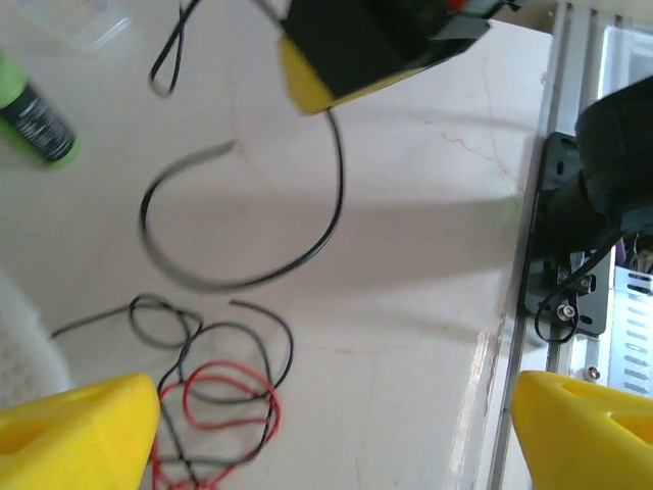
Does the green bottle at pixel (x=36, y=117) appear on the right-hand side relative to the gripper? Write 1 for yes and 0 for no.

0

After a 200 mm push forward along its pointing axis, is the end effector still shy of the green bottle at pixel (x=36, y=117)? Write 1 for yes and 0 for no.

1

